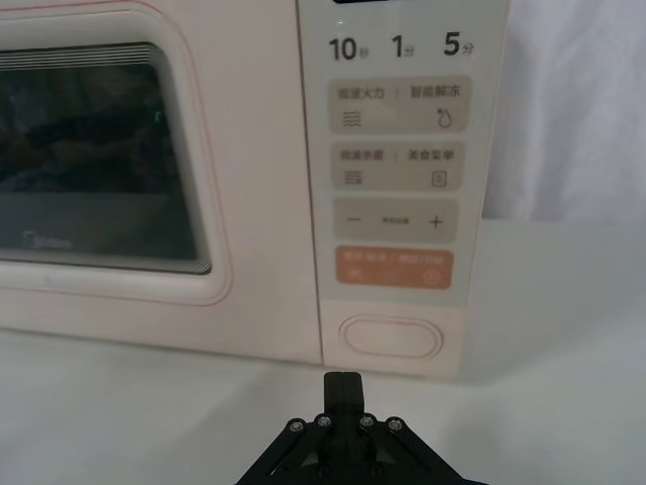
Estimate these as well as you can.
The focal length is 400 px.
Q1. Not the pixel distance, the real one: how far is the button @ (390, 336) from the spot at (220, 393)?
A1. ~4.4in

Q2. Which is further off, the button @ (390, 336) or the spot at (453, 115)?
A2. Probably the button @ (390, 336).

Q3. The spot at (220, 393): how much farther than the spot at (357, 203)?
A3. 2.3in farther.

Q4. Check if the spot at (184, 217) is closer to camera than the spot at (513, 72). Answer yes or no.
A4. Yes

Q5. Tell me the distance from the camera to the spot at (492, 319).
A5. Roughly 11.7in.

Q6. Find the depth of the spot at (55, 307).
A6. 10.7in or so.

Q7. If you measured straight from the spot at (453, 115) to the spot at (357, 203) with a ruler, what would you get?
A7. 2.2in or so.

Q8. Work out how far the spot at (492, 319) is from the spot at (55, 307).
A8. Roughly 12.3in in a straight line.

